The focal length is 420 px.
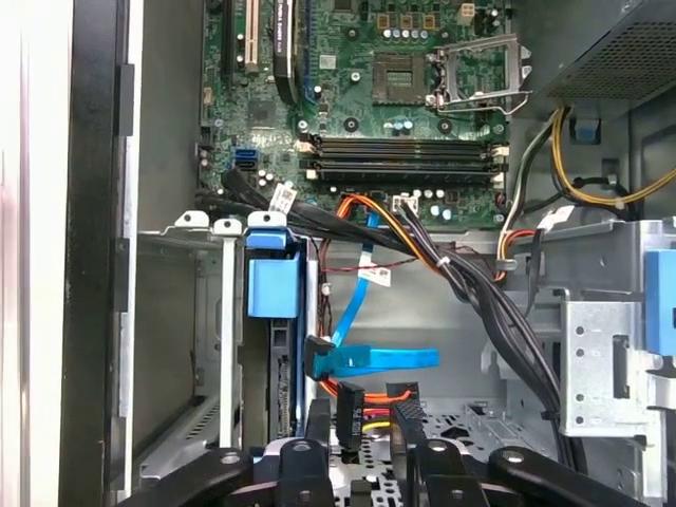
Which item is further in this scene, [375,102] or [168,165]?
[375,102]

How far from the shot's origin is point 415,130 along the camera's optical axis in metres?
0.34

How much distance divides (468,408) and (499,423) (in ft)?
0.09

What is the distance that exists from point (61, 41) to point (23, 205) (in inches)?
5.68

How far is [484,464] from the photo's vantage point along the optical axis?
0.378 ft

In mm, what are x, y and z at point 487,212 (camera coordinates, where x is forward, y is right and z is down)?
(337, 122, -36)

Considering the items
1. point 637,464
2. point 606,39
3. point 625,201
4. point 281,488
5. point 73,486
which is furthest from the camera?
point 625,201

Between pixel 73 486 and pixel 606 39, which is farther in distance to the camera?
pixel 606 39

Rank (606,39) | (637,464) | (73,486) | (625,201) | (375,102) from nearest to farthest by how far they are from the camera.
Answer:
(73,486)
(637,464)
(606,39)
(625,201)
(375,102)

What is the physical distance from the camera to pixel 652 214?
320 mm

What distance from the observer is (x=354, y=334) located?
1.147 ft

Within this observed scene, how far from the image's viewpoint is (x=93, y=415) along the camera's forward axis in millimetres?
172

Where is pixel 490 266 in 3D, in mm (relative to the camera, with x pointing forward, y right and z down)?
(342, 127, 7)

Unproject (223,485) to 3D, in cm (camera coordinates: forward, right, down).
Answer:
(9.6, -2.6, 5.3)

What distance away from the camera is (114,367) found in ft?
0.58

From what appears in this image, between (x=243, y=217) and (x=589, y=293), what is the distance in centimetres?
21.5

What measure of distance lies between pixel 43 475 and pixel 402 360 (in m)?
0.15

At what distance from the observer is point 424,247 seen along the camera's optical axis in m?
0.28

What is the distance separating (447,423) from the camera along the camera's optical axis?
12.56 inches

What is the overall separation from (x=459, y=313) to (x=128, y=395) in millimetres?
259

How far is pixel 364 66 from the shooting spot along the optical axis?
13.36 inches

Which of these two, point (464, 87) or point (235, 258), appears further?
point (464, 87)

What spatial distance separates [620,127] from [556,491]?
35.6 cm
